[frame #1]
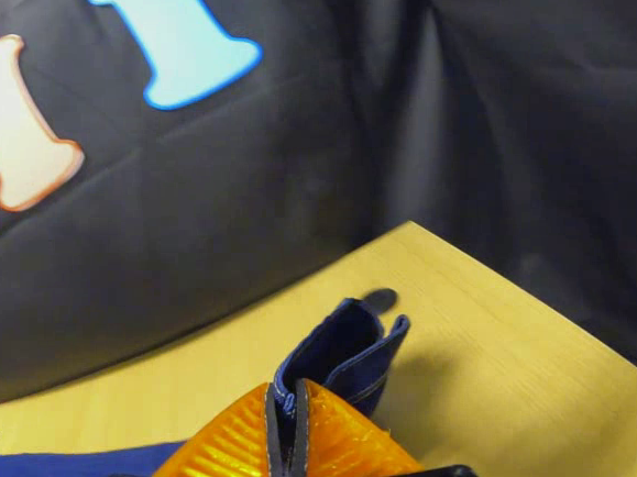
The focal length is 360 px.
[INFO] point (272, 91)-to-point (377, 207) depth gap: 12.8 cm
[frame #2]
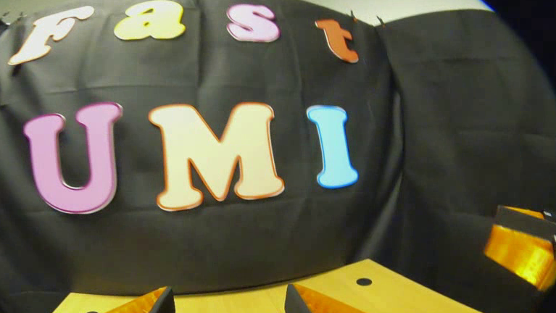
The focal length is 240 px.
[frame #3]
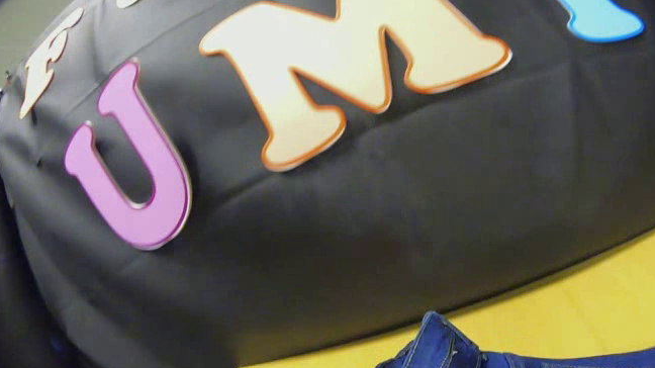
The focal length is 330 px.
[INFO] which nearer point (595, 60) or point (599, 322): Point (599, 322)
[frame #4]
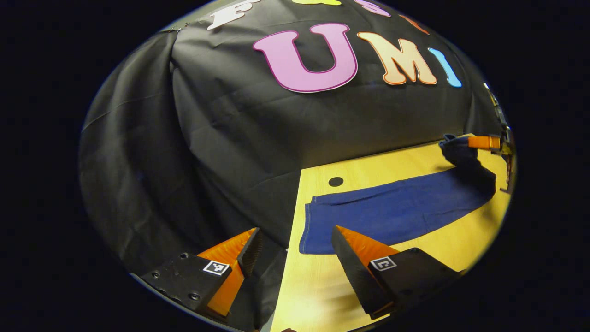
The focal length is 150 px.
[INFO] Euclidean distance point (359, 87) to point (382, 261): 49.6 cm
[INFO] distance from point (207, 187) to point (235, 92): 43.7 cm
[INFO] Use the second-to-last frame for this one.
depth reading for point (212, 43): 43.3 cm
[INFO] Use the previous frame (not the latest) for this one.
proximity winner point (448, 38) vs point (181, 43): Point (448, 38)
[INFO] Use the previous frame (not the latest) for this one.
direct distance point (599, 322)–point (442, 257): 22.6 cm
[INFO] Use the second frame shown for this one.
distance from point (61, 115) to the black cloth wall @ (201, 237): 47.3 cm
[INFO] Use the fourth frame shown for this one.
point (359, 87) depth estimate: 37.0 cm
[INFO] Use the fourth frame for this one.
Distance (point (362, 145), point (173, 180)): 71.2 cm
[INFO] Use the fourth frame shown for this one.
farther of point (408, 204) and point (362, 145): Point (362, 145)
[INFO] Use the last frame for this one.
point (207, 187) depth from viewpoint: 54.3 cm
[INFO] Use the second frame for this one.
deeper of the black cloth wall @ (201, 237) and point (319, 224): Point (319, 224)
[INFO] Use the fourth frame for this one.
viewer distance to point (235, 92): 39.9 cm
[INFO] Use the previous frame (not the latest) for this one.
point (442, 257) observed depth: 39.0 cm
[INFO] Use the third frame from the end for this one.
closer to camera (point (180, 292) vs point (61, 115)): Point (61, 115)
